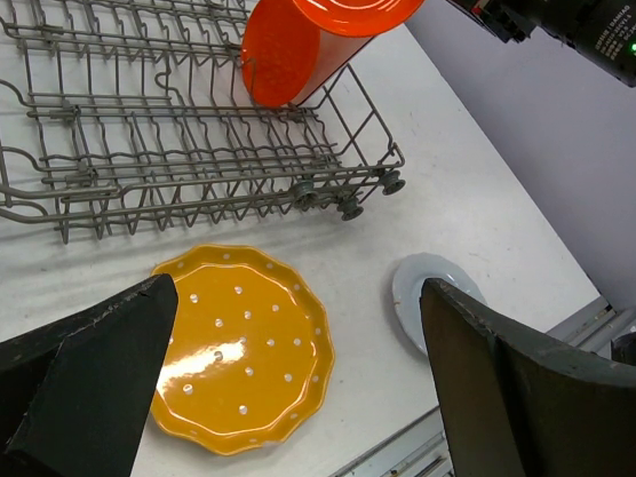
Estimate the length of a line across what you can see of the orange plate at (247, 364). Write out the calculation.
Real size ≈ 19.1 cm
Edge pixels: (241, 451), (244, 247)
Apparent size = sqrt((244 - 241)^2 + (451 - 247)^2) = 204 px
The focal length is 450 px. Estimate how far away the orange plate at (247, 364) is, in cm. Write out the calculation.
Distance from the camera = focal length * real size / apparent size = 450 * 19.1 / 204 = 42.1 cm
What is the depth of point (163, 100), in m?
0.541
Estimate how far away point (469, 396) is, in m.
0.102
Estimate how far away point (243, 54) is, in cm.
61.5
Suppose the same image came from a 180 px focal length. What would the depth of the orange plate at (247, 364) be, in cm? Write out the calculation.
Distance from the camera = focal length * real size / apparent size = 180 * 19.1 / 204 = 16.9 cm
